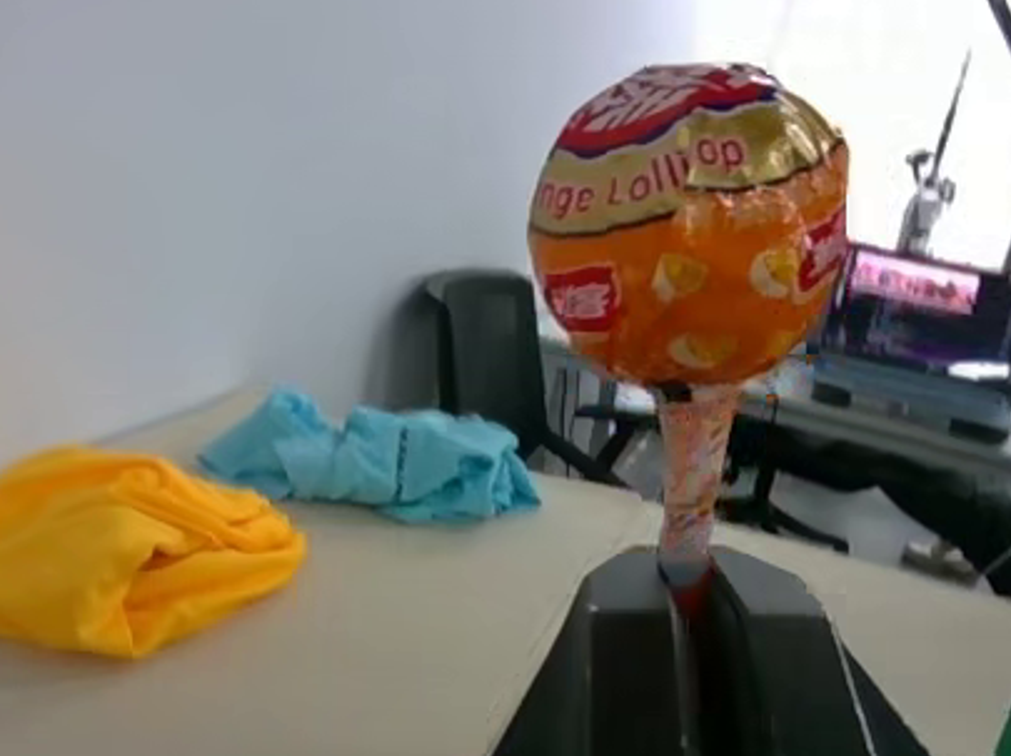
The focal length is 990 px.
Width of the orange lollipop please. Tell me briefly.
Around 0.031 m across.
